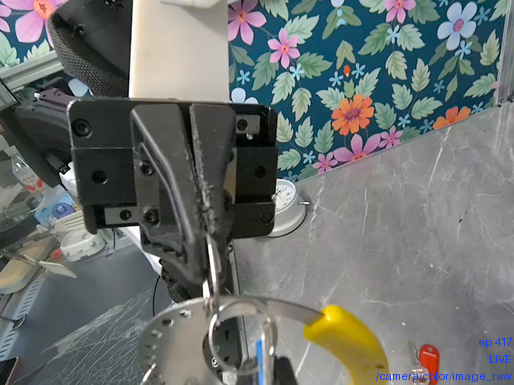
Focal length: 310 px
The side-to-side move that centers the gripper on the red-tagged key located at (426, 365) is 19.9 centimetres right.
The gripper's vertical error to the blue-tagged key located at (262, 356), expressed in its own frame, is 1.1 centimetres up.
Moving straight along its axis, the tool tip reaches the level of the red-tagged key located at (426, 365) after 18.8 centimetres.
